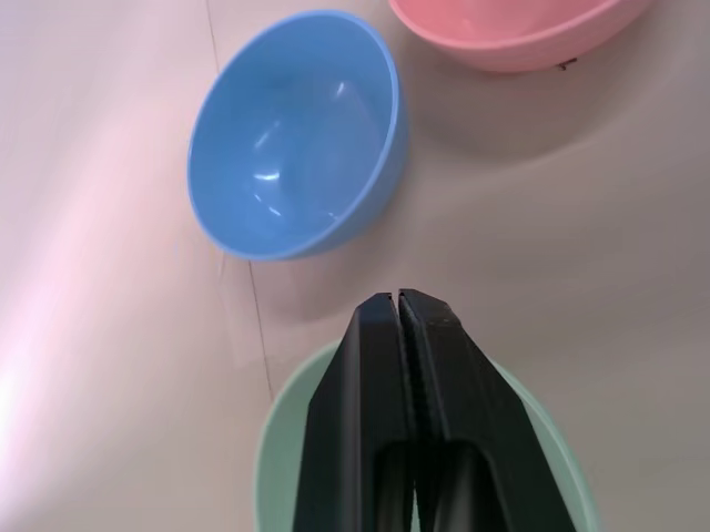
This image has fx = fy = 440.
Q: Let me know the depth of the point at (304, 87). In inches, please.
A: 10.1 in
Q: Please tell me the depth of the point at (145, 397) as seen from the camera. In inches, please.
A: 12.9 in
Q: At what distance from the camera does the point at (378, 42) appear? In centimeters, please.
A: 18.9 cm
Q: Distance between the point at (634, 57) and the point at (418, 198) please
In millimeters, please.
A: 115 mm
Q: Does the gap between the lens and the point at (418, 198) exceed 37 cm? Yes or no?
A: No
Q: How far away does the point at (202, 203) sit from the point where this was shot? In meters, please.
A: 0.249 m
